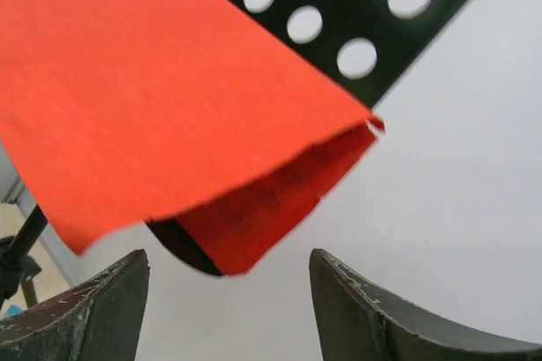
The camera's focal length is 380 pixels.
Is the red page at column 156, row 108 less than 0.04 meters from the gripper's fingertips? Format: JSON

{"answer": false}

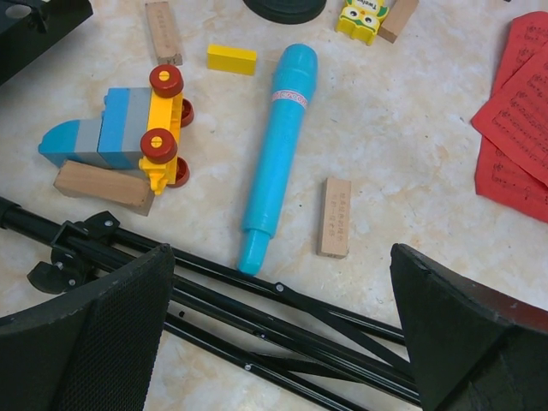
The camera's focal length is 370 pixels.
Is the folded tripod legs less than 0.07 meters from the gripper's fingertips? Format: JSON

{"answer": false}

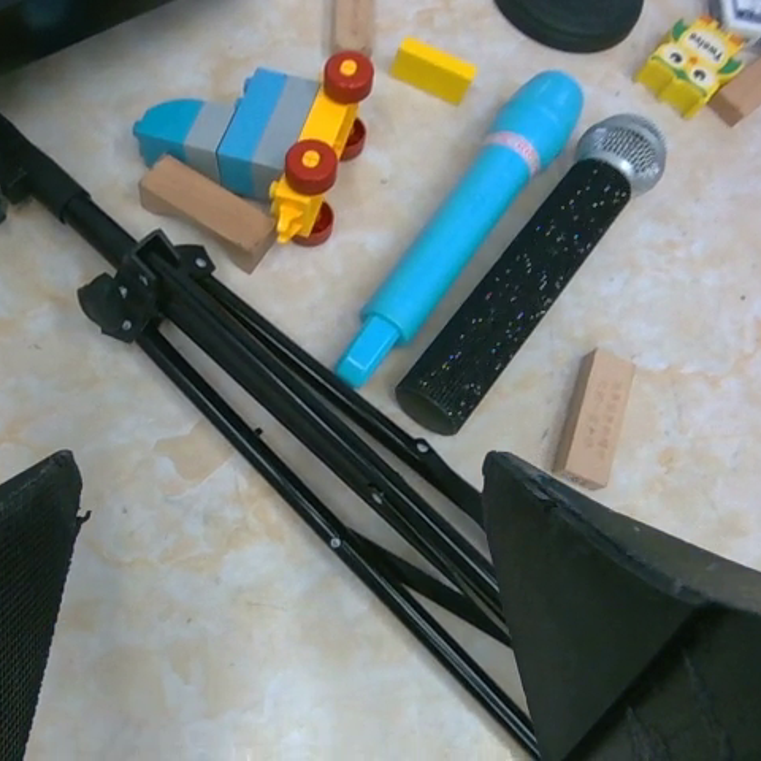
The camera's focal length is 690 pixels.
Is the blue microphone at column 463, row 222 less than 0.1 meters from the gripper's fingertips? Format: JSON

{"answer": false}

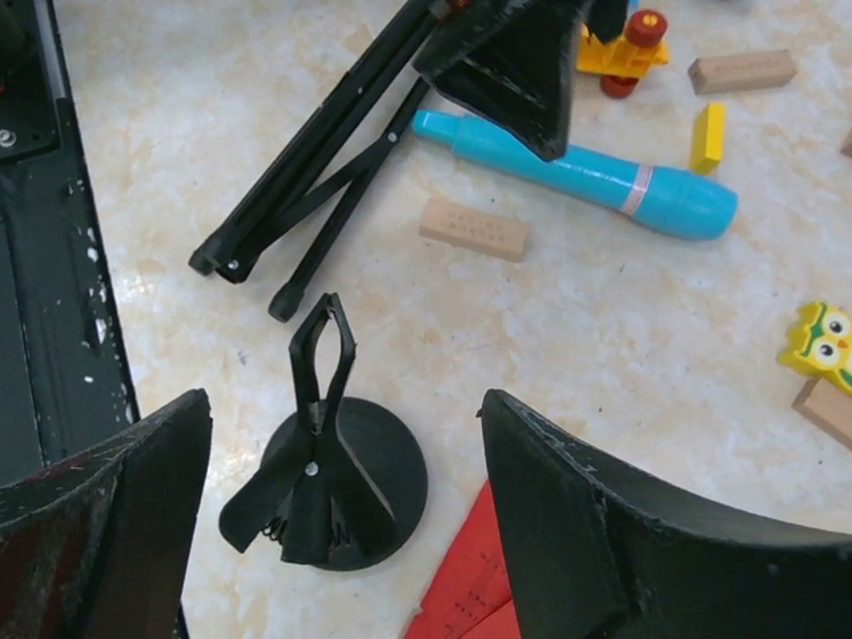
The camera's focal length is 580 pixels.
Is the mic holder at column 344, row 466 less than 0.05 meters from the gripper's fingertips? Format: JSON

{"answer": true}

